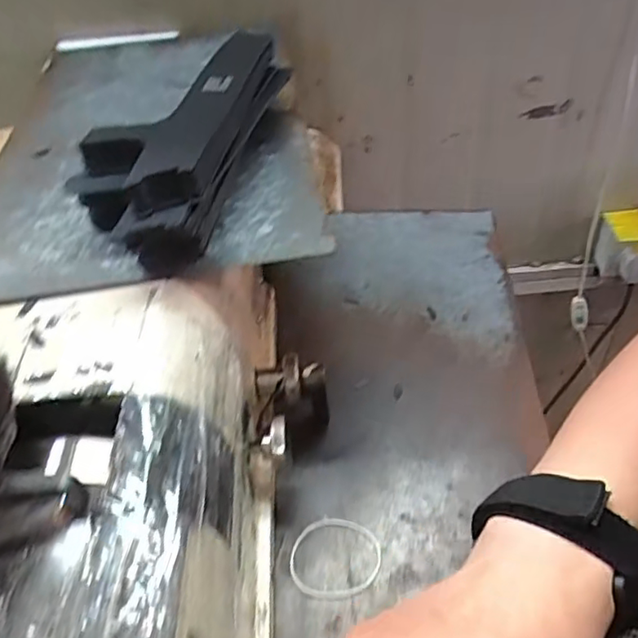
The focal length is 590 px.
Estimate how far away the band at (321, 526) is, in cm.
35.9
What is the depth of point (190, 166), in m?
0.380
